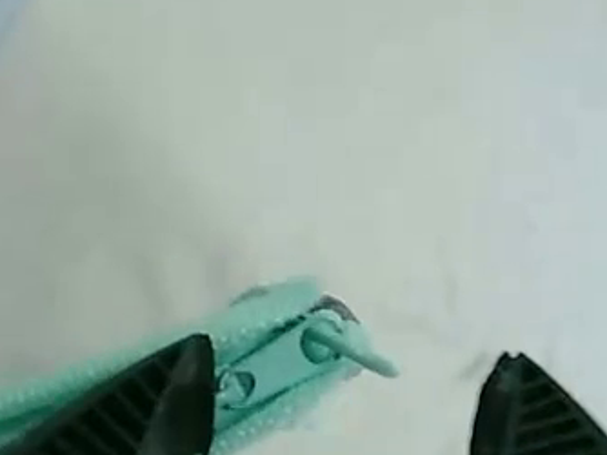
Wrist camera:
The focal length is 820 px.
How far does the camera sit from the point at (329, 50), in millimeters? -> It's roughly 369 mm from the lens.
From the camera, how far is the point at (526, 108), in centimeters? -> About 37.6 cm from the camera.
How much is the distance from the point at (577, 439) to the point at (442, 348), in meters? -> My estimate is 0.241 m.
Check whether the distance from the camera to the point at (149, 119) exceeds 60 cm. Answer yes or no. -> no
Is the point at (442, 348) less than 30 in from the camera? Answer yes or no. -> yes
